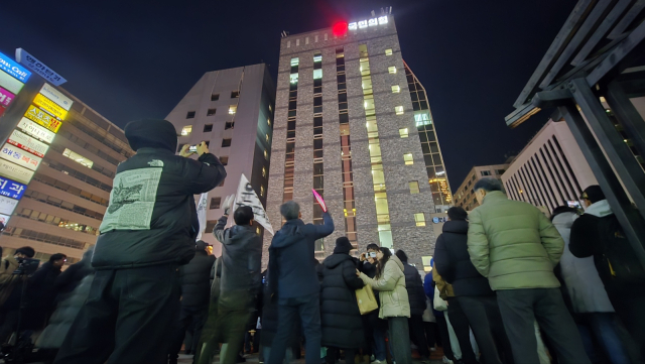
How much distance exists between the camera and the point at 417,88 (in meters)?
24.6

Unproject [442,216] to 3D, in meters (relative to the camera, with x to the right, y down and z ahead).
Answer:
(8.73, 2.48, 18.55)

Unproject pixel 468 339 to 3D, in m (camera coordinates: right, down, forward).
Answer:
(1.93, 2.09, 3.40)

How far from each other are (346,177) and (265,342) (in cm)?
1883

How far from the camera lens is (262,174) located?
2797 cm

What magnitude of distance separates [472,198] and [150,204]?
87839 millimetres

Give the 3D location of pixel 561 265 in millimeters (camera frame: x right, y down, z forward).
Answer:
(3067, 1072, 3279)

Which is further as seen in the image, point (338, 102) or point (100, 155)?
point (100, 155)

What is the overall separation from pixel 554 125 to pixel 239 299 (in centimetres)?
6599

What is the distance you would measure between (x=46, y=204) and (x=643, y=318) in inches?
2075

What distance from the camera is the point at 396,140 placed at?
22.1 metres

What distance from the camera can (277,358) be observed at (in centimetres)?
298

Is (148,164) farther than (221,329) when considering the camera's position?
No

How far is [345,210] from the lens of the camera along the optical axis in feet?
68.1

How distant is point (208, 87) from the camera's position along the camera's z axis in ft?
101

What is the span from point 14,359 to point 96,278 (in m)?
3.50

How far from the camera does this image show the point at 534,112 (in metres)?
3.82

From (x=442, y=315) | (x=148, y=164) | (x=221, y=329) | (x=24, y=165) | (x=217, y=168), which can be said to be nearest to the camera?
(x=148, y=164)

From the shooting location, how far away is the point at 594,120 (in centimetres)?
298

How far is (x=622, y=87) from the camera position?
10.8 feet

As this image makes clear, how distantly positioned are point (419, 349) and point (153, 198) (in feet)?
17.4

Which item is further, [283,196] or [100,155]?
[100,155]

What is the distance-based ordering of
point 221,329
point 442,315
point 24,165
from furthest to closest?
point 24,165
point 442,315
point 221,329
